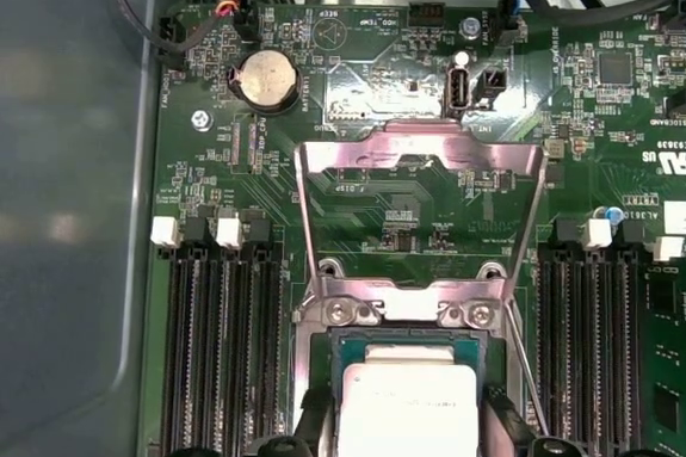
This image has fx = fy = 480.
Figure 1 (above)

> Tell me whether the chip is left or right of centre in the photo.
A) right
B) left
A) right
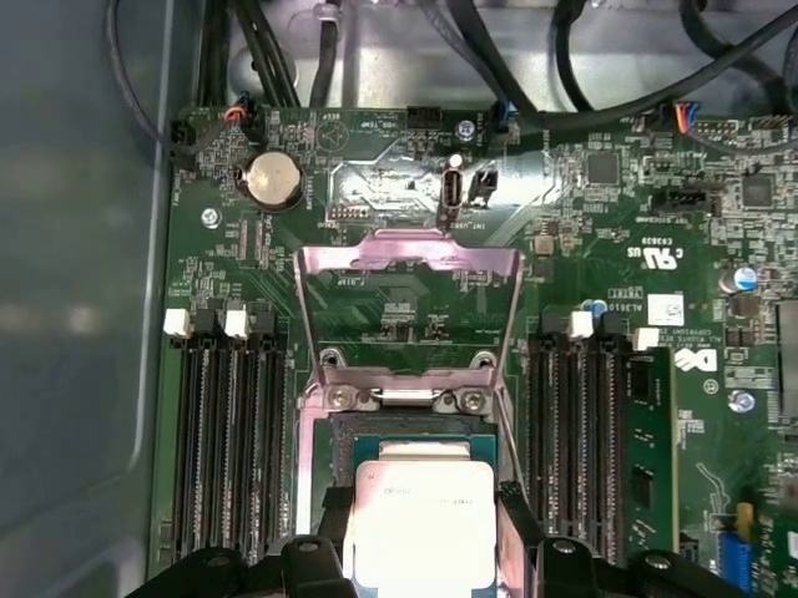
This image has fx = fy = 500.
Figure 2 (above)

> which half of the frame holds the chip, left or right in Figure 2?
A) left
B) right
B) right
